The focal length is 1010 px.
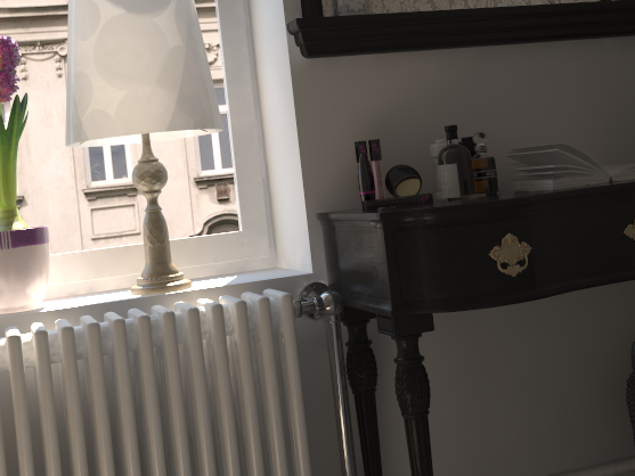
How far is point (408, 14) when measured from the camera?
2.19 m

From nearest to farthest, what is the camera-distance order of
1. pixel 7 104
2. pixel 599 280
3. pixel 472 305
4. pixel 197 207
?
pixel 472 305, pixel 599 280, pixel 7 104, pixel 197 207

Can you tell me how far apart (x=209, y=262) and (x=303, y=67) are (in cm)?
52

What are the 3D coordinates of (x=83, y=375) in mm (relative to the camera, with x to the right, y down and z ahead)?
(-468, 273, 2042)

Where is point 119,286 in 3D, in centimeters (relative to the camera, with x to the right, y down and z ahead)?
(-46, 11, 233)

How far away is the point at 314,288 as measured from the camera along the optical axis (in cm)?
220

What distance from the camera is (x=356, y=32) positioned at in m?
2.17

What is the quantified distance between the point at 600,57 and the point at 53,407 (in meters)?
1.50

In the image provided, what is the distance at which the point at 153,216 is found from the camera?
7.06 ft

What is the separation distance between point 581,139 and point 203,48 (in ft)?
3.09

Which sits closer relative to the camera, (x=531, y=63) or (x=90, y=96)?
(x=90, y=96)

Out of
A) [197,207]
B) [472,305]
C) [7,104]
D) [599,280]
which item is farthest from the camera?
[197,207]

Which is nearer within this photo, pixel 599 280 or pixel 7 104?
pixel 599 280

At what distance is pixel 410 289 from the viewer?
189 cm

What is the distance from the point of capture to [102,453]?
6.23 ft

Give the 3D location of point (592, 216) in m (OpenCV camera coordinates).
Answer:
(0.54, -0.04, 1.99)

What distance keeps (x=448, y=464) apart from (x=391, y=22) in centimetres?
99

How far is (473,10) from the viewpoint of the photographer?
88.4 inches

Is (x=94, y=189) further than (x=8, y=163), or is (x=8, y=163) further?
(x=94, y=189)

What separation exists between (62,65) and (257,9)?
1.55 ft

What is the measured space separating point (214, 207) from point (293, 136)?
0.30 metres

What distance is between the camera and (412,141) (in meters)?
2.27

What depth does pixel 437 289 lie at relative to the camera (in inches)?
73.5
